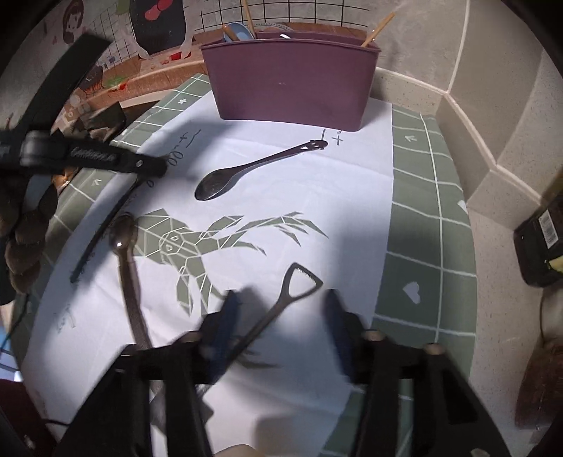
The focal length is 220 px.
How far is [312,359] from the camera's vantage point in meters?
0.109

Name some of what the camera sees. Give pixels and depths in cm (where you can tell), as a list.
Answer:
- dark box (541,239)
- shovel-handled metal utensil (288,298): 12.9 cm
- silver spoon (221,181): 18.2 cm
- brownish spoon (127,260): 14.5 cm
- caddy (292,81): 18.0 cm

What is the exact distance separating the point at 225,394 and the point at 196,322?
49 mm

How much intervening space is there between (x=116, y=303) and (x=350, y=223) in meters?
0.192

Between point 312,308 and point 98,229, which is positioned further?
point 98,229

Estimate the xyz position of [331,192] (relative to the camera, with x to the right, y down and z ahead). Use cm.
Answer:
(4.1, -3.8, 17.1)

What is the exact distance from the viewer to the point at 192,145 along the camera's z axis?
215 mm

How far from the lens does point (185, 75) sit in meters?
0.322

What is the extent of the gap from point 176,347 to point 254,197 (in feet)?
0.421

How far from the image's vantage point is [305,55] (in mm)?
149

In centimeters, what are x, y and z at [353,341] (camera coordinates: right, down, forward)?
(2.8, 4.0, 7.4)

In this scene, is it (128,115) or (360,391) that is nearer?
(360,391)

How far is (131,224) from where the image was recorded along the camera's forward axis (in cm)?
16.5

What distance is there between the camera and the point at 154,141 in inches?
9.01

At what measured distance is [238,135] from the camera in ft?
0.717

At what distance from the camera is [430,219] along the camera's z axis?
15.0 cm

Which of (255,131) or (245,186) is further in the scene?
(255,131)

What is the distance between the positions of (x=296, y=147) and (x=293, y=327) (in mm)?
164
